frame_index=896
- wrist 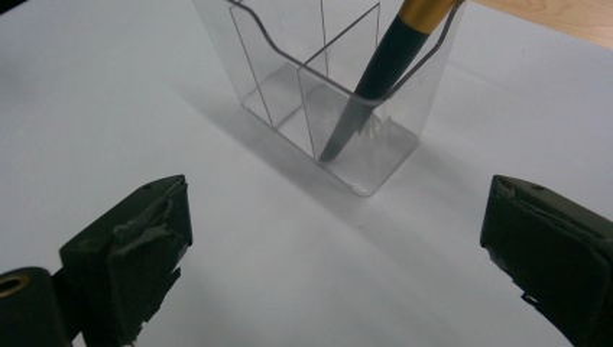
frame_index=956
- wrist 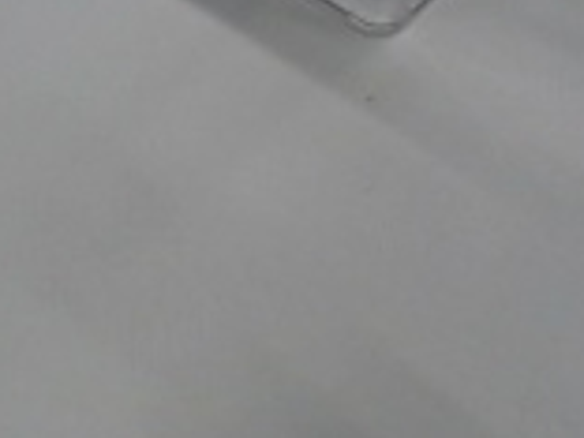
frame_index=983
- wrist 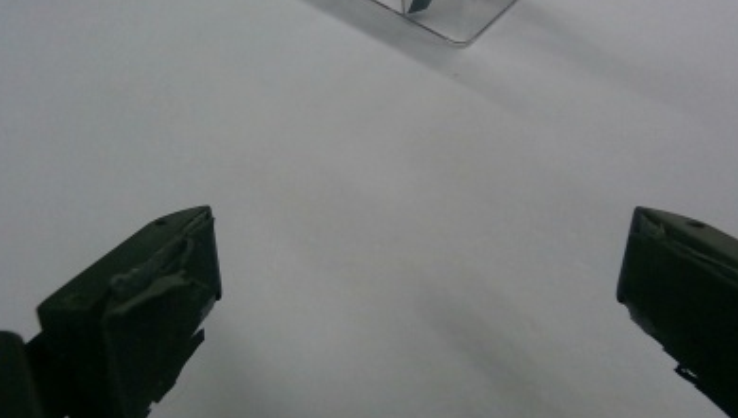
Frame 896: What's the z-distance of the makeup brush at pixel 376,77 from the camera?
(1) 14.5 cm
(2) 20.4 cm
1

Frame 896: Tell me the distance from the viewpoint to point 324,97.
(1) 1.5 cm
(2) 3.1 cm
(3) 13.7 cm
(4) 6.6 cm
3

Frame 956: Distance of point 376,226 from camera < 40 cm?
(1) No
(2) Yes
2

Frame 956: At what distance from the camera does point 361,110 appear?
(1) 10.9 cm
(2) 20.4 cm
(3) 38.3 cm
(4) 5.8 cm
2

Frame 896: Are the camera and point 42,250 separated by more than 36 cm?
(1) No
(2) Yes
1

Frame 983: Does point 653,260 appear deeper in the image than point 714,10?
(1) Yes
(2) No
2

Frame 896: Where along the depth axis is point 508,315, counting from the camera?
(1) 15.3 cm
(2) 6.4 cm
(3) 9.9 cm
1

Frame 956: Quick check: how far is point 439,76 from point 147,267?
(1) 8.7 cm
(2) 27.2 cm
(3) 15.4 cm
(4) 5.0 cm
1

